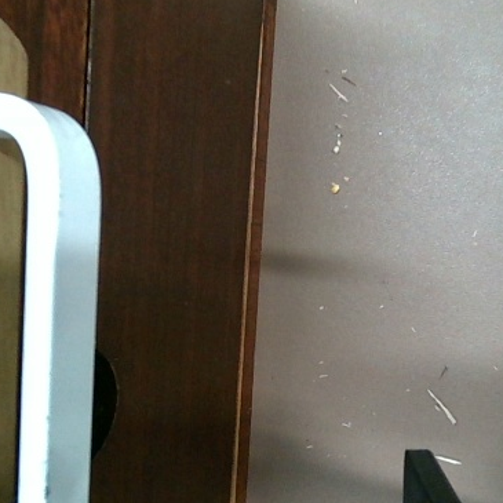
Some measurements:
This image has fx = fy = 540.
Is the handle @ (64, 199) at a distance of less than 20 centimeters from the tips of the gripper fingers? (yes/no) Yes
